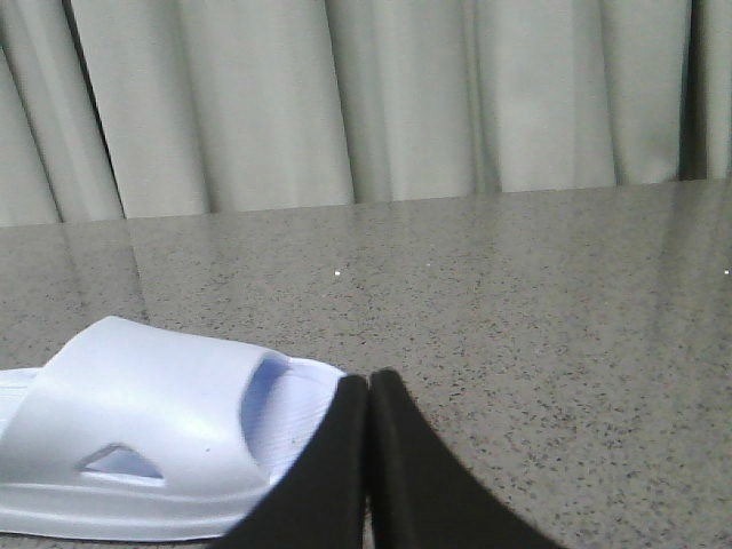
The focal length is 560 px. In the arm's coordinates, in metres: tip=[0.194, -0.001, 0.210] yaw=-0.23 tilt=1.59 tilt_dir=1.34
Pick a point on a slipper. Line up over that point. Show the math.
Slipper: at (151, 434)
Going straight down, the gripper lands: below the image
Error right in the image ≈ -0.086 m
Error up in the image ≈ 0.074 m
Image right, in the arm's axes = (cos(yaw), sin(yaw)) = (cos(-0.23), sin(-0.23)) = (0.974, -0.228)
Image up, in the arm's axes = (-sin(yaw), cos(yaw)) = (0.228, 0.974)
Move = error right * image right + error up * image up = -0.086 * (0.974, -0.228) + 0.074 * (0.228, 0.974) = (-0.067, 0.092) m
Goal = tip + move = (0.194, -0.001) + (-0.067, 0.092) = (0.127, 0.091) m
Distance to move = sqrt((-0.067)^2 + 0.092^2) = 0.114 m
Lined up already (within 0.02 m)? 0.114 >= 0.02, so no
